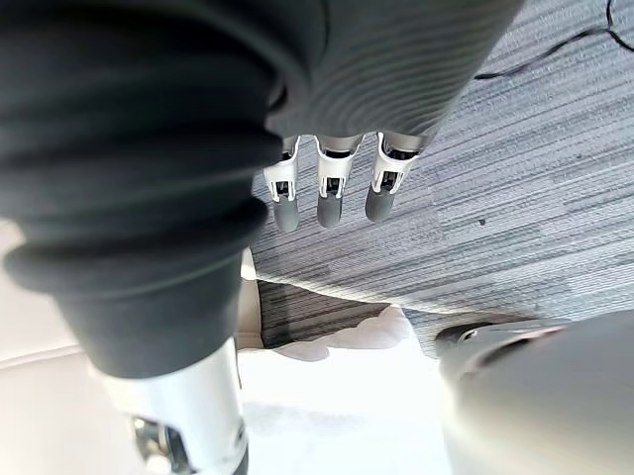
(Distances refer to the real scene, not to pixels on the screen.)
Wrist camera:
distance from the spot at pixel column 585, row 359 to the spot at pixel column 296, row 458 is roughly 0.30 metres
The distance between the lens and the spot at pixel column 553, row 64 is 0.52 metres.
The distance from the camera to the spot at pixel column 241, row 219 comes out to 0.06 metres.
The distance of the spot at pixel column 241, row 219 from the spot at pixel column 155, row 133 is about 0.02 metres.
